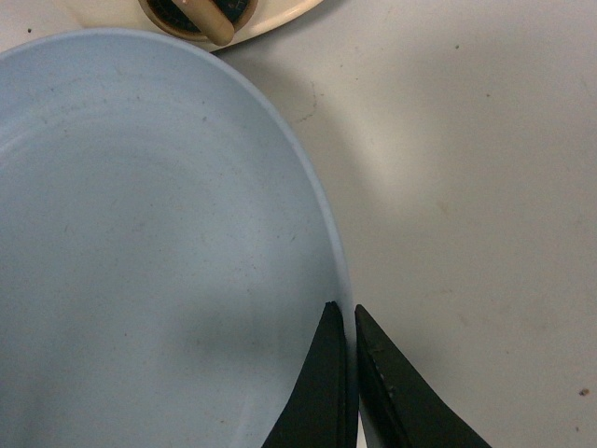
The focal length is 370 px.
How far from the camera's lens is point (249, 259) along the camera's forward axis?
0.124m

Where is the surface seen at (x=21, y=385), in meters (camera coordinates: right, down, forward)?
(-0.101, 0.057, 0.134)

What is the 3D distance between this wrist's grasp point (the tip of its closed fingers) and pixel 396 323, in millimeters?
41

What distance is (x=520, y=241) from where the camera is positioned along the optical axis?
0.426 feet

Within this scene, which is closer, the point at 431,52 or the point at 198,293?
the point at 198,293

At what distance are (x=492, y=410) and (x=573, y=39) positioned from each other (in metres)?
0.139

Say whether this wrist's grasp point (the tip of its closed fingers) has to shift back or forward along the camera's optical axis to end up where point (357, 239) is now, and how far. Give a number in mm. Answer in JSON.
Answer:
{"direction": "forward", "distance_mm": 36}

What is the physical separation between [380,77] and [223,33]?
6.4 centimetres

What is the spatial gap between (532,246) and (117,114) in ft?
0.536

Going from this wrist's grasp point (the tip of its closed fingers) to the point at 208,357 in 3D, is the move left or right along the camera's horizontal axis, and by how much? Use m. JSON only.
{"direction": "left", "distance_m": 0.038}

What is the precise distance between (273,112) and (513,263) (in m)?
0.097

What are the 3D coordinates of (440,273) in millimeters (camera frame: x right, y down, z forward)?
(50, 16, 132)

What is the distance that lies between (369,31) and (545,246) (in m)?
0.109

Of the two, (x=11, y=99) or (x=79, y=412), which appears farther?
(x=11, y=99)

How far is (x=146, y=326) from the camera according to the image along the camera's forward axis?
128mm

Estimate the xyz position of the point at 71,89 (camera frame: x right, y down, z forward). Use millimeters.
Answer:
(-91, -56, 147)

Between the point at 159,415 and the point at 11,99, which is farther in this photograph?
the point at 11,99

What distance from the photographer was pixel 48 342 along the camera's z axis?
0.137 m

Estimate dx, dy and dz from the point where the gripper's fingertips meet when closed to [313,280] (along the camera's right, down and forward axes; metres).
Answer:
(-0.003, -0.007, 0.009)

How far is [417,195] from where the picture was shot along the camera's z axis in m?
0.139

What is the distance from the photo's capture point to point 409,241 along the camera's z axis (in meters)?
0.136

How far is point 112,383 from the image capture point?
0.127m

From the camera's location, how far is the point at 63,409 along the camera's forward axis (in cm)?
12.9

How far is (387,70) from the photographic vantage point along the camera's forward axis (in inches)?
5.93

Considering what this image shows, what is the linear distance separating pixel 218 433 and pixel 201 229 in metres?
0.066
